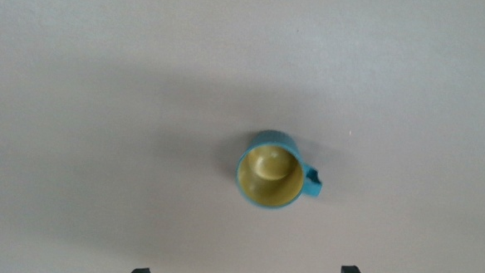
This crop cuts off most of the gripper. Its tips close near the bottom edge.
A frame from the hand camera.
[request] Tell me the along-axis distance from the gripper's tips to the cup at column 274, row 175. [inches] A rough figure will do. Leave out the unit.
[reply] 12
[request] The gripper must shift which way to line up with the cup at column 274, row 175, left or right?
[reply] right
